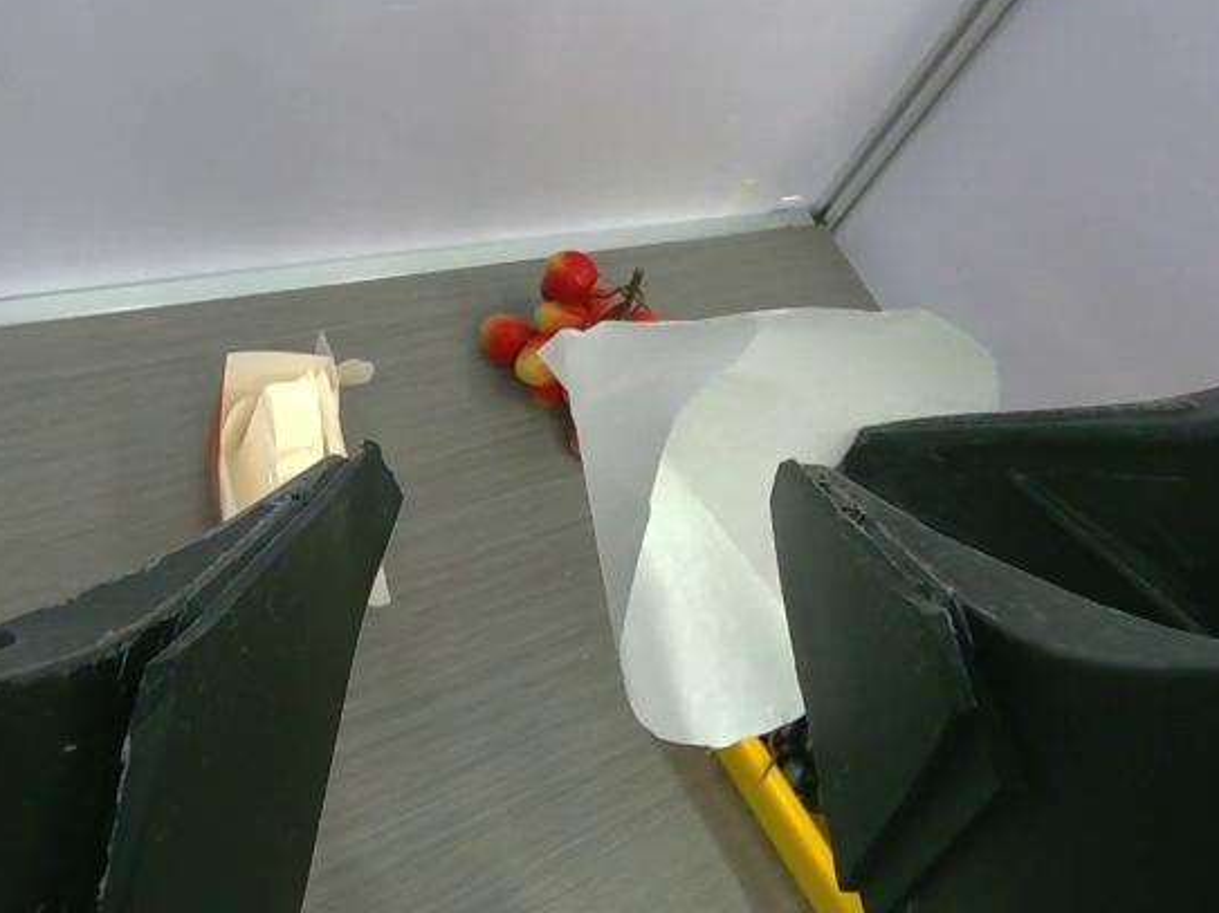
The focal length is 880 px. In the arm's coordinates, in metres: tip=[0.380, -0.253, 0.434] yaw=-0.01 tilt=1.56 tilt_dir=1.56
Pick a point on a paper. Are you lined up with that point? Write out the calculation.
Paper: pixel (275, 425)
Where the gripper would land if lowered straight down: (326, 888)
Gap right in the picture ≈ -0.074 m
Gap up in the picture ≈ 0.194 m
Picture right, in the arm's axes = (cos(yaw), sin(yaw)) = (cos(-0.01), sin(-0.01)) = (1.000, -0.010)
Picture up, in the arm's axes = (-sin(yaw), cos(yaw)) = (0.010, 1.000)
Move = gap right * picture right + gap up * picture up = -0.074 * (1.000, -0.010) + 0.194 * (0.010, 1.000) = (-0.072, 0.195) m
New position = tip + move = (0.380, -0.253) + (-0.072, 0.195) = (0.308, -0.058) m
Length of the move = sqrt((-0.072)^2 + 0.195^2) = 0.208 m
Lined up (within 0.02 m)? 0.208 >= 0.02, so no
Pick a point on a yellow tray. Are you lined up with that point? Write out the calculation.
Yellow tray: pixel (789, 824)
Where the gripper would land if lowered straight down: (326, 888)
Gap right in the picture ≈ 0.244 m
Gap up in the picture ≈ 0.035 m
Picture right, in the arm's axes = (cos(yaw), sin(yaw)) = (cos(-0.01), sin(-0.01)) = (1.000, -0.010)
Picture up, in the arm's axes = (-sin(yaw), cos(yaw)) = (0.010, 1.000)
Move = gap right * picture right + gap up * picture up = 0.244 * (1.000, -0.010) + 0.035 * (0.010, 1.000) = (0.244, 0.033) m
New position = tip + move = (0.380, -0.253) + (0.244, 0.033) = (0.624, -0.220) m
Length of the move = sqrt(0.244^2 + 0.033^2) = 0.246 m
Lined up (within 0.02 m)? 0.246 >= 0.02, so no
